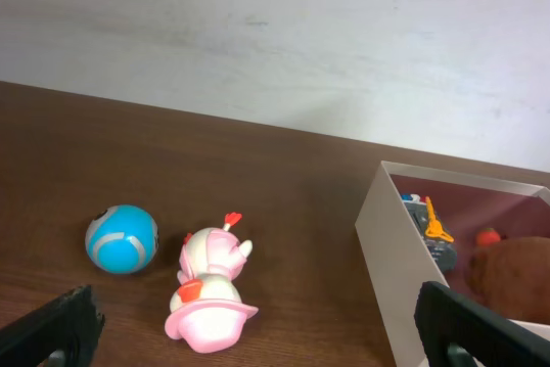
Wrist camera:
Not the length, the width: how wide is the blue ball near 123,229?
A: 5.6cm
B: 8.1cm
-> A
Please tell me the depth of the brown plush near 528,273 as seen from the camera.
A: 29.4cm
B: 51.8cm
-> A
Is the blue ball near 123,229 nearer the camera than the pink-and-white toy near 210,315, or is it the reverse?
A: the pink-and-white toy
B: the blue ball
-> A
